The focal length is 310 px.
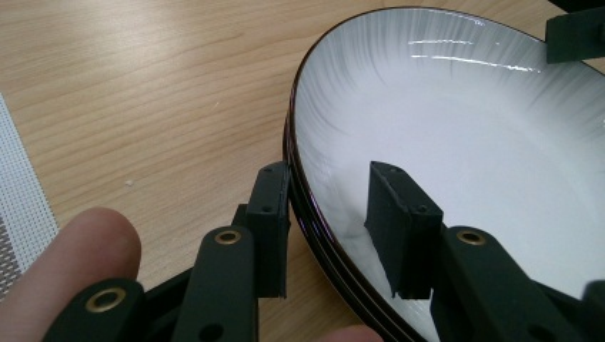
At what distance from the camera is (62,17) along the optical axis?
17.8 centimetres

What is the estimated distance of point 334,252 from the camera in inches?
3.16

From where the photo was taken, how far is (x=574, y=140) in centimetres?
17.2

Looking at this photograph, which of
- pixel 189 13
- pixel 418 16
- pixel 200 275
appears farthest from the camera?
pixel 189 13

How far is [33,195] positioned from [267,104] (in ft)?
0.365

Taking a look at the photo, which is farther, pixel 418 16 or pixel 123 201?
pixel 418 16

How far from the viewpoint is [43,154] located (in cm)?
13.2

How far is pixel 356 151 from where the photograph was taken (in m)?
0.143

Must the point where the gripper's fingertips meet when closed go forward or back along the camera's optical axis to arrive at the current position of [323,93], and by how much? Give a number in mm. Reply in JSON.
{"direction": "forward", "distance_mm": 23}

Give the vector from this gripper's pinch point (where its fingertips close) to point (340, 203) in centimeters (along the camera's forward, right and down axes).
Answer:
(0.4, 0.5, 0.5)

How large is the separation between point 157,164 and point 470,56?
177 millimetres

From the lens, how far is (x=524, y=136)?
0.586 ft

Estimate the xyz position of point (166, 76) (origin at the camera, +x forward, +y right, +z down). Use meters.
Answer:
(0.170, -0.075, -0.052)

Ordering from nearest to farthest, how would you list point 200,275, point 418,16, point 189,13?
1. point 200,275
2. point 418,16
3. point 189,13

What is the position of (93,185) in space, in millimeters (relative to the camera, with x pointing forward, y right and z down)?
(129, -88, 6)

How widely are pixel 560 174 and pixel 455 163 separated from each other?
6.3 centimetres

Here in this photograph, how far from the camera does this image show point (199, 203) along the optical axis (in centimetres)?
13.4

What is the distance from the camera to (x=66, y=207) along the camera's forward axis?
0.122 m

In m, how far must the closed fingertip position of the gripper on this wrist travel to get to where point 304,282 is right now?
0.040

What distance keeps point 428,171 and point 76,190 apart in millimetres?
158

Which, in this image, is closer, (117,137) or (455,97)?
(117,137)

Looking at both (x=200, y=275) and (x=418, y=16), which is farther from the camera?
(x=418, y=16)

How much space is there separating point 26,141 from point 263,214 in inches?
5.09

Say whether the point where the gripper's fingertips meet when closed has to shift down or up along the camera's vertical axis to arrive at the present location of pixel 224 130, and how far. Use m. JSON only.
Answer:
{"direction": "up", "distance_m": 0.028}

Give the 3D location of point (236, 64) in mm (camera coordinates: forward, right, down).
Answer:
(185, -40, -64)

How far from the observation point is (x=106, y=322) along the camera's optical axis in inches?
1.85

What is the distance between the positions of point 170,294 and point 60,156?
11.1cm
